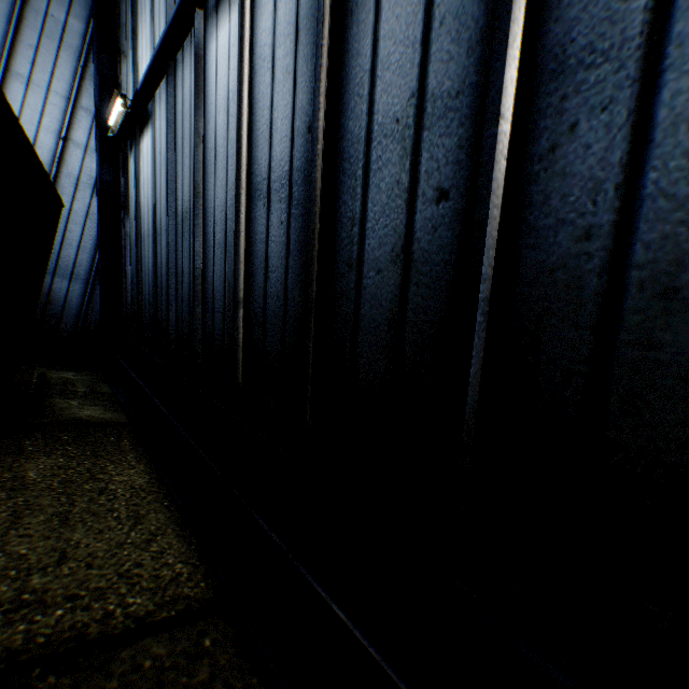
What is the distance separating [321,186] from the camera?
2.67 m

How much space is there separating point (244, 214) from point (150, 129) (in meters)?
5.25

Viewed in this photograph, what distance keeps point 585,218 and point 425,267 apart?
2.59 feet

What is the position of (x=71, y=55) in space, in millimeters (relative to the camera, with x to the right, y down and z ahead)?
(-6913, -7322, 8727)

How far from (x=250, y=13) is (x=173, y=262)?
3.73 m

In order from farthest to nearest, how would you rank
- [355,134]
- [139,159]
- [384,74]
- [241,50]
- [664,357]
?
[139,159], [241,50], [355,134], [384,74], [664,357]

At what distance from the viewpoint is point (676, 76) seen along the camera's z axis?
1184 mm

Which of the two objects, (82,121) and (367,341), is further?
(82,121)

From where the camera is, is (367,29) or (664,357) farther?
(367,29)

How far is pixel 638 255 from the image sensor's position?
1.28 meters

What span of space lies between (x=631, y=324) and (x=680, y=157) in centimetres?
58

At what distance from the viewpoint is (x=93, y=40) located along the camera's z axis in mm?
8945

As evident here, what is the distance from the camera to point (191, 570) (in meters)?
2.98

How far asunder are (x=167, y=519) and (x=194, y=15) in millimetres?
6175

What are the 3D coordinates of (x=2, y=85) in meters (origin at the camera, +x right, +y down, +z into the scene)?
(-7.99, -6.05, 8.05)

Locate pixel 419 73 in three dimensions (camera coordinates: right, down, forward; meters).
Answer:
(0.43, -1.56, 1.99)

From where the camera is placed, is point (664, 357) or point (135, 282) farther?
point (135, 282)

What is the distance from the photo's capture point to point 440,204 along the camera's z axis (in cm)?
191

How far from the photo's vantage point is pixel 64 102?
8766 millimetres

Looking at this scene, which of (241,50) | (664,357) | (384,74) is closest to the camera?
(664,357)

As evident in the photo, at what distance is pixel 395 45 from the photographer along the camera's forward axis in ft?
6.92

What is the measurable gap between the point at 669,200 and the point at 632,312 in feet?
1.31

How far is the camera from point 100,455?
4633 mm
